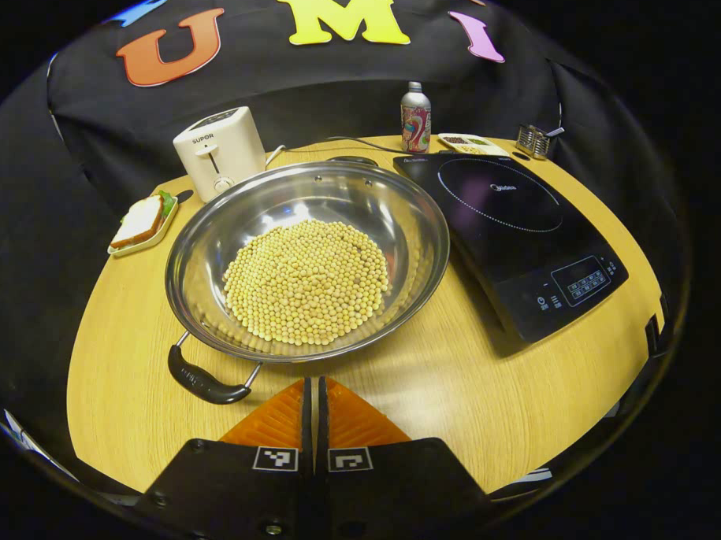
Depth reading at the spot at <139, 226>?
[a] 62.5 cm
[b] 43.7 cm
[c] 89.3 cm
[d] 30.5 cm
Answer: [d]
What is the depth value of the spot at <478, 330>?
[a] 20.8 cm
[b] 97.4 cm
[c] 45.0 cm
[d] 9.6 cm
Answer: [a]
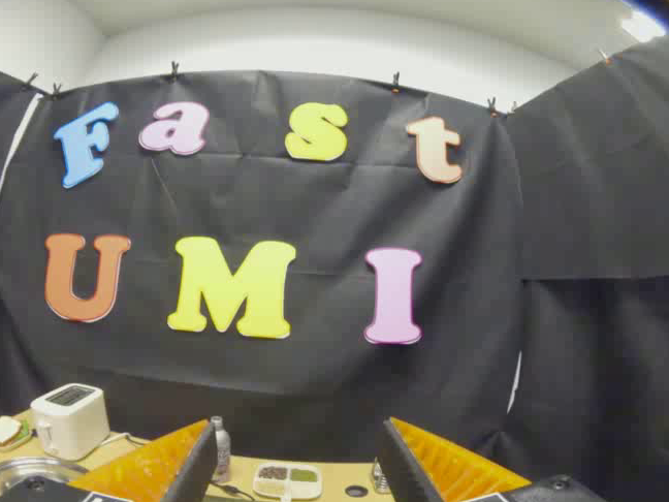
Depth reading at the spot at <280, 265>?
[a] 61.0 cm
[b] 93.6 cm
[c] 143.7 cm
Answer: [b]
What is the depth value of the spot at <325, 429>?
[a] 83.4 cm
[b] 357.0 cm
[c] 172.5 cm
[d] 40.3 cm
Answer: [a]
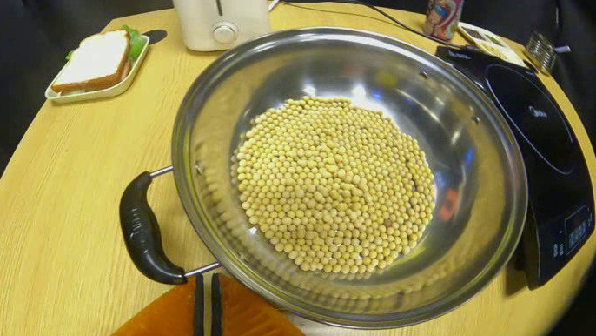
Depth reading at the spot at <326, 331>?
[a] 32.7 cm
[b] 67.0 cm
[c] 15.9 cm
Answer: [c]
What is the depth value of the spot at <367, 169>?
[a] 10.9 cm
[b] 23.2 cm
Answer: [b]
